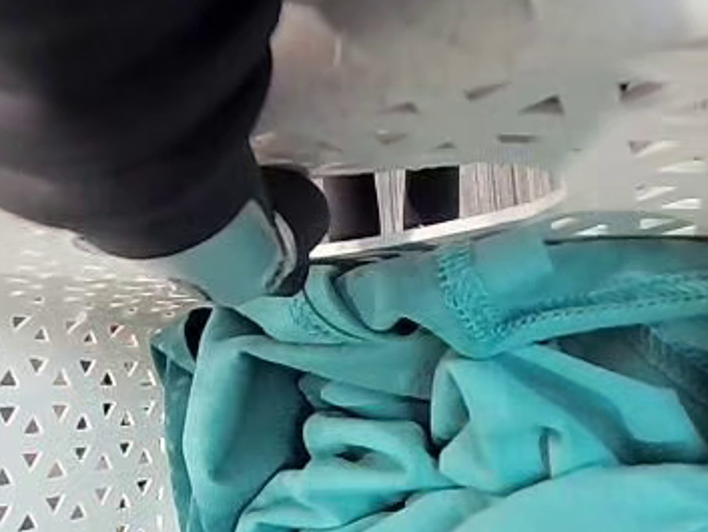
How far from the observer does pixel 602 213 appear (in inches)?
4.77

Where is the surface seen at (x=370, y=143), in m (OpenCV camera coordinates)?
(0.002, -0.019, 0.091)

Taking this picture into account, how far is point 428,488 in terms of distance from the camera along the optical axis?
0.506 feet

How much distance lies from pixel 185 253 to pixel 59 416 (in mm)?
173

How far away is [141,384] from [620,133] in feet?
0.692

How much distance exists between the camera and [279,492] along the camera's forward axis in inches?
6.97

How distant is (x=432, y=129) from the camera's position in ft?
0.280

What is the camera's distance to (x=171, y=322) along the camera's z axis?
9.30 inches

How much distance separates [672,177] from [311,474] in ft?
0.387

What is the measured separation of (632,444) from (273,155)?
9.6 centimetres

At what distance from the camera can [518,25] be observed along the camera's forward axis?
6.3cm

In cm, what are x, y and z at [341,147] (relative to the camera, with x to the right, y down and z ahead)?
(-0.2, -1.9, 9.4)

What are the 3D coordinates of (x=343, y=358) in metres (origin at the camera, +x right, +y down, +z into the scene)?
(-0.002, 0.024, 0.164)

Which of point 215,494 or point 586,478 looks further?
point 215,494

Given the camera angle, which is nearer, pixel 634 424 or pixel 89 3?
pixel 89 3

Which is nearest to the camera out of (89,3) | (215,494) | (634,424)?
(89,3)

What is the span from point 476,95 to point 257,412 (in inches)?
5.30

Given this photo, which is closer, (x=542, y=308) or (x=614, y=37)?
(x=614, y=37)

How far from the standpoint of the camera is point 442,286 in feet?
0.448

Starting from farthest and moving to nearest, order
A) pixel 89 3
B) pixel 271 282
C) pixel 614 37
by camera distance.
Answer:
pixel 271 282 → pixel 614 37 → pixel 89 3

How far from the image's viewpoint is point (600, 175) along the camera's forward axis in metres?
0.102

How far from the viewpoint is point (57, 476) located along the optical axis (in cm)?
22.0
